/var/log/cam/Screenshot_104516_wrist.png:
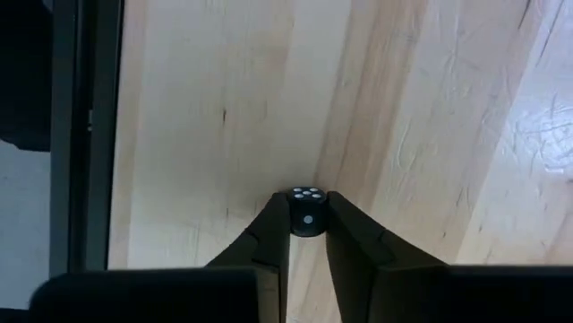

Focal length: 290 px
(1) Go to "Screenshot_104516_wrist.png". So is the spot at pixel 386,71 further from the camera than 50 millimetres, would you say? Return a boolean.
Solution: True
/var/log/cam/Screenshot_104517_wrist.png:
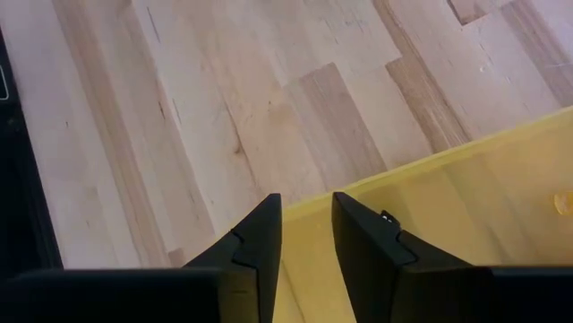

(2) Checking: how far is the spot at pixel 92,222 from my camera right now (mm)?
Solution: Roughly 247 millimetres from the viewpoint.
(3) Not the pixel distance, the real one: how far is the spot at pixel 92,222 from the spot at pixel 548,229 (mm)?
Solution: roughly 333 millimetres
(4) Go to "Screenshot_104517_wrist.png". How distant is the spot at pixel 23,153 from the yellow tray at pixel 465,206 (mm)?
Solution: 371 millimetres
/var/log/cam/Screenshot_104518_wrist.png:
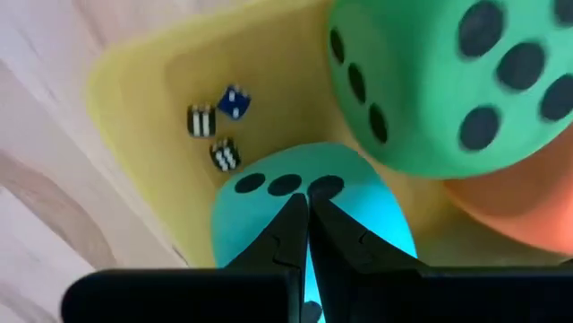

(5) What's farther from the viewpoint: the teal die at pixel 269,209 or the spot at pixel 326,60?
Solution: My answer is the spot at pixel 326,60.
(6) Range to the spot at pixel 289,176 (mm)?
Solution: I'd say 134 millimetres.
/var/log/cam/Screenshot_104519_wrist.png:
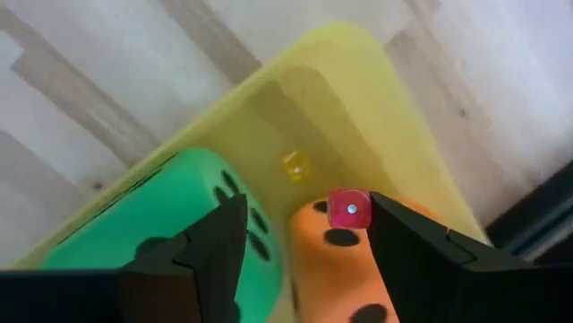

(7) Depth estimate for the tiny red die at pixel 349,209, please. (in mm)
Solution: It's about 101 millimetres away.
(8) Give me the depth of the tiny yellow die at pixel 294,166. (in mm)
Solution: Depth: 186 millimetres.
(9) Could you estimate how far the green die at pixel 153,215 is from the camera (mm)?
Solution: Its depth is about 109 millimetres.
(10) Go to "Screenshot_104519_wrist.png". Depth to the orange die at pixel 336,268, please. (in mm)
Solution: Roughly 127 millimetres.
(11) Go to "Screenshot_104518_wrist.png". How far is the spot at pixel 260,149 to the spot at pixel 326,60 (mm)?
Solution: Straight line: 63 millimetres.
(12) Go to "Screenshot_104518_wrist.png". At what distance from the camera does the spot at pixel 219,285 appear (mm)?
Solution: Roughly 35 millimetres from the viewpoint.
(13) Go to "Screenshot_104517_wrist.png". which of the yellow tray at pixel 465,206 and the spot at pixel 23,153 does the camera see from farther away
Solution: That would be the spot at pixel 23,153.
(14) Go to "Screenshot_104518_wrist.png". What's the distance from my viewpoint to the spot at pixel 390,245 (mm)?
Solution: It's roughly 69 millimetres from the lens.
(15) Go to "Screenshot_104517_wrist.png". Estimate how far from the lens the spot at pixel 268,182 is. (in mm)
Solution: I'd estimate 218 millimetres.
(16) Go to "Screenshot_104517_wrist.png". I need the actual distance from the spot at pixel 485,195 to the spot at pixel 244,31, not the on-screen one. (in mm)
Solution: The distance is about 210 millimetres.
